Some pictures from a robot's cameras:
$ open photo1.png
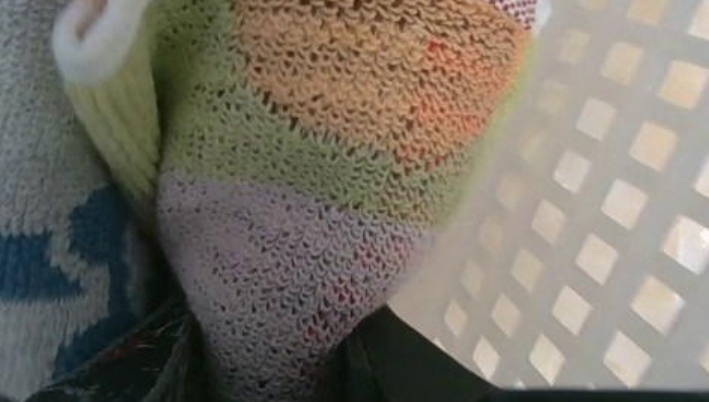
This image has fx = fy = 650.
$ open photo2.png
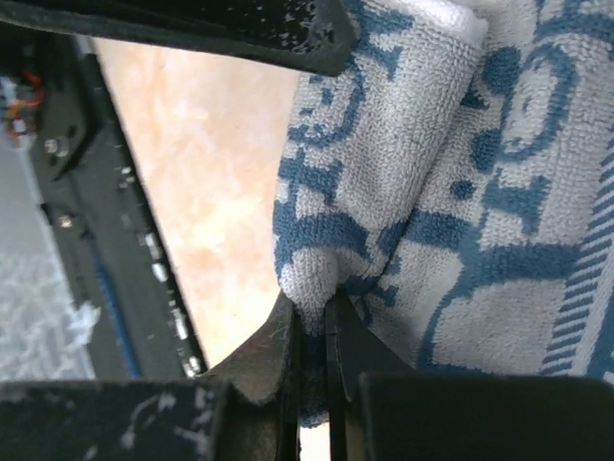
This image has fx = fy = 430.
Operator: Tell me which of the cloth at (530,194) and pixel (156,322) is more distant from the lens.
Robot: pixel (156,322)
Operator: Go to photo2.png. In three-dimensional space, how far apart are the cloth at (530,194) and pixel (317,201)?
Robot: approximately 5.3 centimetres
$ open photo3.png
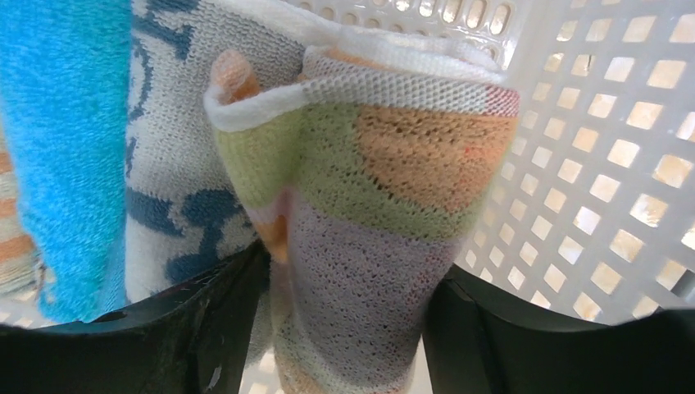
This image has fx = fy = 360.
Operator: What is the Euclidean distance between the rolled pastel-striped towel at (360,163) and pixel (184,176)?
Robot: approximately 6.1 centimetres
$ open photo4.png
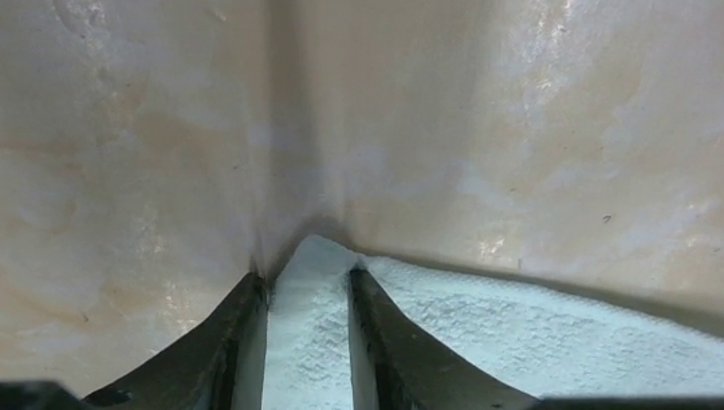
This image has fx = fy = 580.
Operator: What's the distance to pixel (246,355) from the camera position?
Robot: approximately 9.7 centimetres
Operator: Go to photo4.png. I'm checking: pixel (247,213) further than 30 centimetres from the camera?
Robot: no
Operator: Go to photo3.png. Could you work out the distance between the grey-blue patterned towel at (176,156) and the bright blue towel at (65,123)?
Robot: approximately 4.5 centimetres
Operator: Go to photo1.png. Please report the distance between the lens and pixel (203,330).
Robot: approximately 10.0 centimetres
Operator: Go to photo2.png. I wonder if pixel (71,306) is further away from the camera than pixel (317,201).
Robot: yes
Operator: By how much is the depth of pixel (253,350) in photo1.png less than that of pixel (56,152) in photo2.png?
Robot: 19.6 centimetres
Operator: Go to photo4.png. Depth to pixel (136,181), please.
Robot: approximately 12.2 centimetres
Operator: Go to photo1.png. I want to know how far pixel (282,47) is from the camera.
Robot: approximately 9.0 centimetres
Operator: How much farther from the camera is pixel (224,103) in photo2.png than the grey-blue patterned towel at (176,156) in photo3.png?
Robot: 9.1 centimetres
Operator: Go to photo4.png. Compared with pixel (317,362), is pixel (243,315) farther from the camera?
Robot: no
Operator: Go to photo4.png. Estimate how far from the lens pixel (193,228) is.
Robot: approximately 13.3 centimetres
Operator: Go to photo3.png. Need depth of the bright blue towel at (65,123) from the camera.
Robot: approximately 11.7 centimetres
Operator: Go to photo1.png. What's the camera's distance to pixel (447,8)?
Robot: approximately 9.3 centimetres
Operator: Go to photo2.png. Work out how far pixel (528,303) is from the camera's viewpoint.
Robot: approximately 10.5 centimetres
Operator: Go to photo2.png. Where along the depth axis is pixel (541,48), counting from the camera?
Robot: approximately 9.9 centimetres
